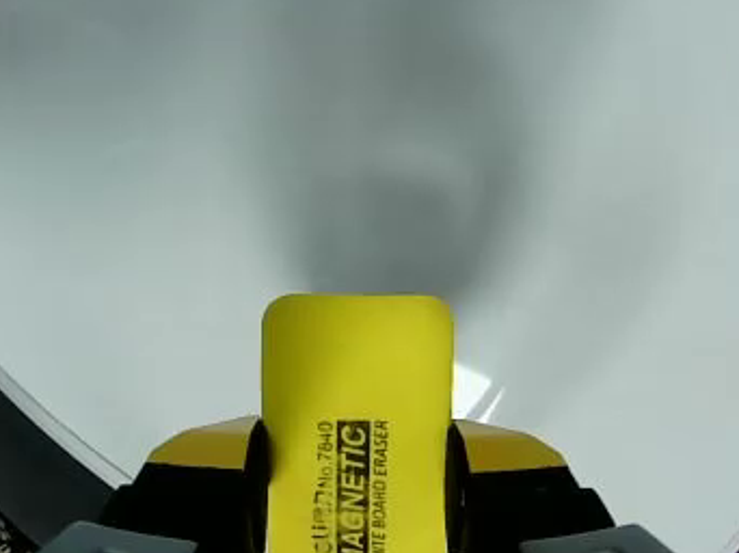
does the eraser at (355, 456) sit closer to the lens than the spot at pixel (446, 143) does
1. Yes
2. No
1.
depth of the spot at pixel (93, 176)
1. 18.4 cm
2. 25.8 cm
1.
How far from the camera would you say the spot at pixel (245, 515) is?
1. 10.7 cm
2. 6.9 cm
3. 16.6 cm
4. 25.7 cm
2.
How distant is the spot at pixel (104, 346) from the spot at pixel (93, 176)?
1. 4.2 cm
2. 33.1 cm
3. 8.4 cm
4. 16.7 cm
3.
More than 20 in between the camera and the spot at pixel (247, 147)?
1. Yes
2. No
2.
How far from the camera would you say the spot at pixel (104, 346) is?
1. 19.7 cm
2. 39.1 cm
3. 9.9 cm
1.
